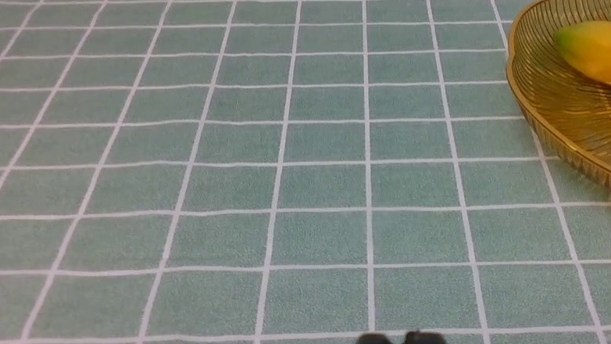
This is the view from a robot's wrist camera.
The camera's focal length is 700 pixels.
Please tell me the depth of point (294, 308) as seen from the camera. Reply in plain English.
Depth: 29.1 centimeters.
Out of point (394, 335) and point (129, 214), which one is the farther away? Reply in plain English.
Point (129, 214) is deeper.
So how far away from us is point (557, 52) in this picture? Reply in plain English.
Looks like 41.5 centimeters.
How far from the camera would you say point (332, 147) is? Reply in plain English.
The depth is 37.7 centimeters.
